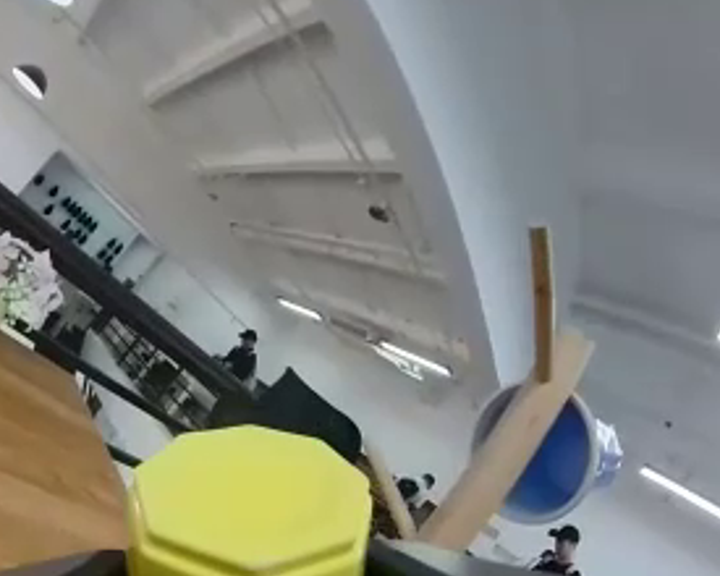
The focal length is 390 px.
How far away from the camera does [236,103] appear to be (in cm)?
463.0

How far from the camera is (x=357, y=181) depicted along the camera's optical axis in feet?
14.514

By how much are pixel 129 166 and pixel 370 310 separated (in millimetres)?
4543

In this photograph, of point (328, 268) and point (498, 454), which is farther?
point (328, 268)

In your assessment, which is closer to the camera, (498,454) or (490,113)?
(498,454)

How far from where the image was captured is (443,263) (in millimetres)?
2196

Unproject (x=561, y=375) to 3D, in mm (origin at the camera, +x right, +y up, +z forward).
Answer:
(93, -37, 179)

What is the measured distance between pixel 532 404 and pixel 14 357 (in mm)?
735

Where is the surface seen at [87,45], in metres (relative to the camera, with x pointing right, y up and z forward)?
(-3.662, 3.785, 4.511)

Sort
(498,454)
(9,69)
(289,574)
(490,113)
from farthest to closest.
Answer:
(9,69) > (490,113) > (498,454) > (289,574)

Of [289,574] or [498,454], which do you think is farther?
[498,454]

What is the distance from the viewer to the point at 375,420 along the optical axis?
5903mm

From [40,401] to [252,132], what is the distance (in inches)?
200.96

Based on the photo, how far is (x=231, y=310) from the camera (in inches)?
265.00

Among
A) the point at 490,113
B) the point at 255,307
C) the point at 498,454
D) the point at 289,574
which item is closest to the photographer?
the point at 289,574

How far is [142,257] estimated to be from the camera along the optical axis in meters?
6.227

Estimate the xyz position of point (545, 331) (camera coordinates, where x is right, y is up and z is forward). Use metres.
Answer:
(0.079, -0.016, 0.169)

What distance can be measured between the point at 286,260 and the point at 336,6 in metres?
5.430

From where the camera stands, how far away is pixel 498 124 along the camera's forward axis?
199.2cm

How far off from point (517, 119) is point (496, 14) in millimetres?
536

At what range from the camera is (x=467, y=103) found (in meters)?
1.747

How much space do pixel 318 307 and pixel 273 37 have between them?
409.0 centimetres

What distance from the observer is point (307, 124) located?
4333mm
